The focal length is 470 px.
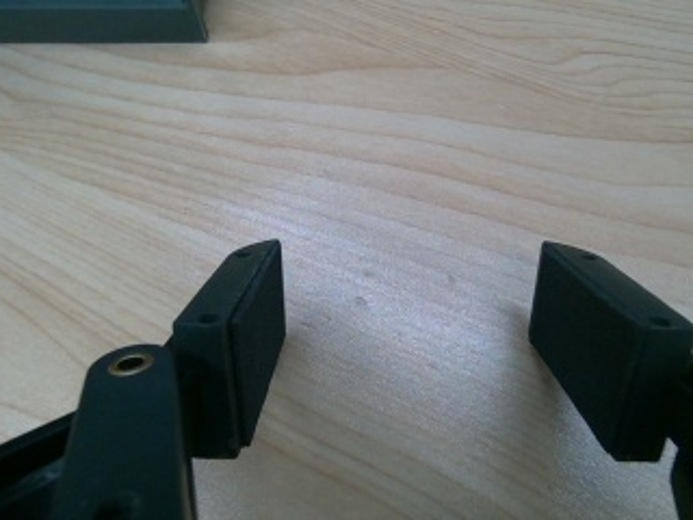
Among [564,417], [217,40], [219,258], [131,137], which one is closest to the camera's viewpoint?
[564,417]

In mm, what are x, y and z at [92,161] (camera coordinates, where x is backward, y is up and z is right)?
(-142, 29, -75)

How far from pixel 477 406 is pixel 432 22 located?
0.132m

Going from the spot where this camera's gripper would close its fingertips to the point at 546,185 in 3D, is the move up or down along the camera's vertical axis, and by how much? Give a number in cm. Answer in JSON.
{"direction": "up", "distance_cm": 2.7}

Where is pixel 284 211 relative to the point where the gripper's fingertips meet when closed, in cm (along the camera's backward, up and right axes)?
(-1.6, 2.0, -3.1)

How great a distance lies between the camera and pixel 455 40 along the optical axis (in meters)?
0.158

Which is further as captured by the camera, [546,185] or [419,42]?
[419,42]

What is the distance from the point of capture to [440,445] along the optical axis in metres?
0.096

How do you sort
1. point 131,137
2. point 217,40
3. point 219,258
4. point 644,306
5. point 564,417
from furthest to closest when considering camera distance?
point 217,40 → point 131,137 → point 219,258 → point 564,417 → point 644,306

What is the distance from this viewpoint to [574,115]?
5.41 inches

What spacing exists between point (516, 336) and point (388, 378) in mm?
31

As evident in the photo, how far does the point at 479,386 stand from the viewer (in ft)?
0.331

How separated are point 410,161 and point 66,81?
0.120m

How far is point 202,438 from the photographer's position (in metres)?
0.071

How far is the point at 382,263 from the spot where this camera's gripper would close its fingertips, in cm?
1.0

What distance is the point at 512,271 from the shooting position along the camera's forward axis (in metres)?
0.114

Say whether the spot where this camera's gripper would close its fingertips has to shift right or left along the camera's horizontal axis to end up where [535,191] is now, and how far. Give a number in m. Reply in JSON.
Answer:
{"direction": "right", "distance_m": 0.037}

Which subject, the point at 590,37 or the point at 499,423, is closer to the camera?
the point at 499,423

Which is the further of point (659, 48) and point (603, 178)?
point (659, 48)

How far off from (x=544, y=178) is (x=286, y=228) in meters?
0.072

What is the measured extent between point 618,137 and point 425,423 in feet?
0.327

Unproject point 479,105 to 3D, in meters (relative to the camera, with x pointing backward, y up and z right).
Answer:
(-0.142, 0.047, 0.041)

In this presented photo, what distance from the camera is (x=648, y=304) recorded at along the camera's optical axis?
67 millimetres

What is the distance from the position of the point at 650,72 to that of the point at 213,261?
0.146 metres

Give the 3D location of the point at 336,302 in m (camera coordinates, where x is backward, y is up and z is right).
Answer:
(-0.113, -0.010, -0.002)

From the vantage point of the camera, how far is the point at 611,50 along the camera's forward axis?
0.151 m

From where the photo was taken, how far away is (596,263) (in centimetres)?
8.0
